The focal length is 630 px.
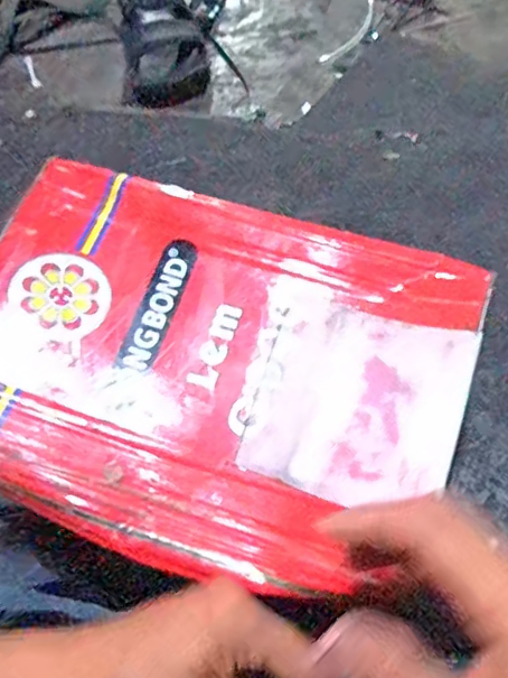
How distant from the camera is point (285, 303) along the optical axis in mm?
450

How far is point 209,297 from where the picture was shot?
0.457 meters

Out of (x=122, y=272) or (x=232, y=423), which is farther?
(x=122, y=272)

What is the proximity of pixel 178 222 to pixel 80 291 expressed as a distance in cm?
8.8

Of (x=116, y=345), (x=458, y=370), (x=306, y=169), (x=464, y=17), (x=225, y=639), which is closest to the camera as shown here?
(x=225, y=639)

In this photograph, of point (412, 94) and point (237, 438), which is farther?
point (412, 94)

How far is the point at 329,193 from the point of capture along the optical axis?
2.542ft

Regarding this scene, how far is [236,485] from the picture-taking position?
40.6 cm

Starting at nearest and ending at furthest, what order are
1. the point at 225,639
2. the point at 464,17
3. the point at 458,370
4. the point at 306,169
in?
the point at 225,639
the point at 458,370
the point at 306,169
the point at 464,17

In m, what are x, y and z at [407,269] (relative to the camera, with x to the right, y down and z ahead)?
(0.109, -0.048, 0.435)

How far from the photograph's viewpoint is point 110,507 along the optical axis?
1.326 feet

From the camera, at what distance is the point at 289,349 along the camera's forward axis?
1.435 feet

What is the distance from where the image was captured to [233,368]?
44.0 centimetres

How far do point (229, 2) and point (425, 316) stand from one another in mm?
752

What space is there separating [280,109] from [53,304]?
1.752ft

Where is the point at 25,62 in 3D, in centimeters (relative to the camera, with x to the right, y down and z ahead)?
(-30.8, -37.4, 89.9)

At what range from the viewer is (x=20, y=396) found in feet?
1.395

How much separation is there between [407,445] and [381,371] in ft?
0.180

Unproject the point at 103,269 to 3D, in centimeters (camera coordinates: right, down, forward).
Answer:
(-10.8, -4.9, 47.1)

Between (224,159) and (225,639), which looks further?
(224,159)

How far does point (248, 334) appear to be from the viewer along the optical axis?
446mm

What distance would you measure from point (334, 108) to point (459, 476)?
1.704 feet

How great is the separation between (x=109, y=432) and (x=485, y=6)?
2.887 ft
